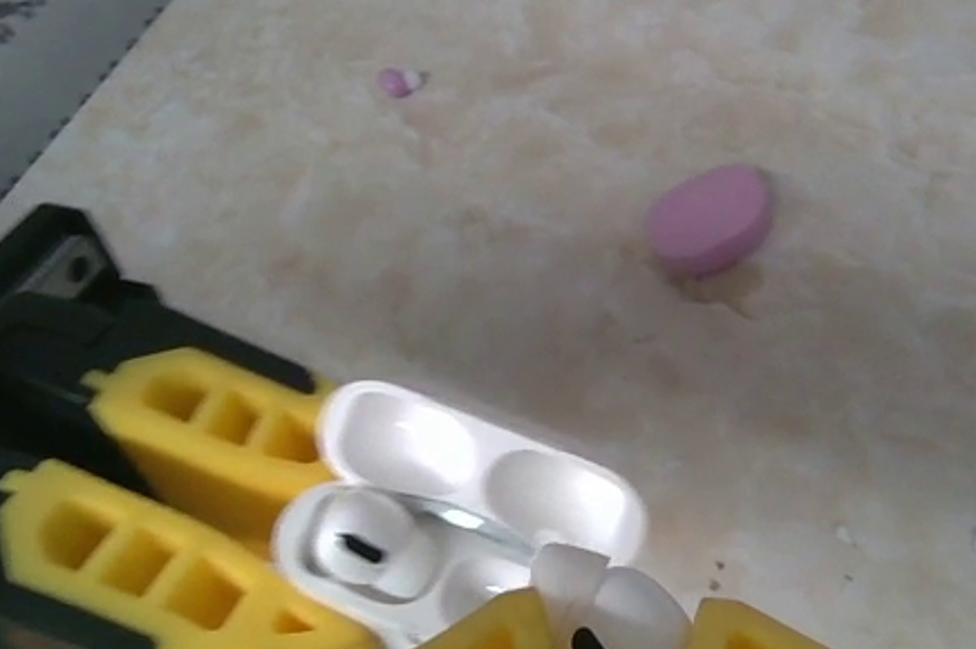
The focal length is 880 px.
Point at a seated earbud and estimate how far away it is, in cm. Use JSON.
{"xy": [368, 542], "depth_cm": 14.4}
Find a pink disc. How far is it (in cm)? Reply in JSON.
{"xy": [706, 224], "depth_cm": 40.3}
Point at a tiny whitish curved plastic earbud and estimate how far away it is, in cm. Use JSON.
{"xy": [623, 632], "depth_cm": 8.4}
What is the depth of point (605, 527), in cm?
15.0
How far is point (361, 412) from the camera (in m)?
0.153
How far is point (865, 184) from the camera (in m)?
0.416
